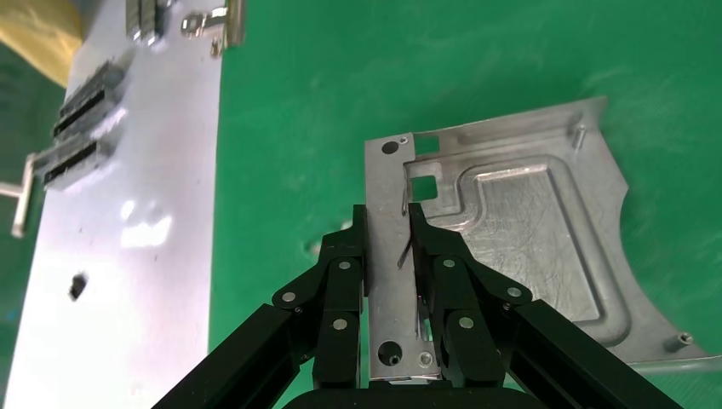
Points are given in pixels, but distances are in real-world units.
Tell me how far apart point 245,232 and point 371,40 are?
0.494ft

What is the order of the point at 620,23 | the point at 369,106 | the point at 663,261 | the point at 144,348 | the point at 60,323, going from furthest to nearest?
the point at 60,323, the point at 144,348, the point at 369,106, the point at 620,23, the point at 663,261

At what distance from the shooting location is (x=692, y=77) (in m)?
0.158

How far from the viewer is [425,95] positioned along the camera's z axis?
214 millimetres

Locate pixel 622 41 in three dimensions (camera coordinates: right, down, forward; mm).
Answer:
(123, -79, 173)

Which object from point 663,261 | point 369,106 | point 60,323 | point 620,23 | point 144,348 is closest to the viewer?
point 663,261

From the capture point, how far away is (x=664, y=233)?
0.485 feet

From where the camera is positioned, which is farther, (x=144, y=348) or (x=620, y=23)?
(x=144, y=348)

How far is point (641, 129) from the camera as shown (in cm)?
16.1

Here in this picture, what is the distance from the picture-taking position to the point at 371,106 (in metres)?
0.228

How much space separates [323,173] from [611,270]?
0.155 meters

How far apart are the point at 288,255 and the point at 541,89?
0.539ft

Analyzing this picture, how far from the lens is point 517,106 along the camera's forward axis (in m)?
0.186

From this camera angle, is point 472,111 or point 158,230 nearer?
point 472,111

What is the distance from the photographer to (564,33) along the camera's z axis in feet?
0.611

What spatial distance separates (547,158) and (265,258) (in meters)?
0.165

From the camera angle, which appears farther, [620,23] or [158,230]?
[158,230]

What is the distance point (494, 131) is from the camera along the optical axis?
175mm

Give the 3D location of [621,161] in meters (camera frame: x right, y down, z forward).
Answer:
(0.114, -0.021, 0.160)

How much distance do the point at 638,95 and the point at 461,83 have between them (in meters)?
0.083

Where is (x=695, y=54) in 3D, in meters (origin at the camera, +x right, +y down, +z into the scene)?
(0.145, -0.067, 0.160)

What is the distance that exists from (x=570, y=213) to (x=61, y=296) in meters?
0.653

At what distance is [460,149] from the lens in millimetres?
181
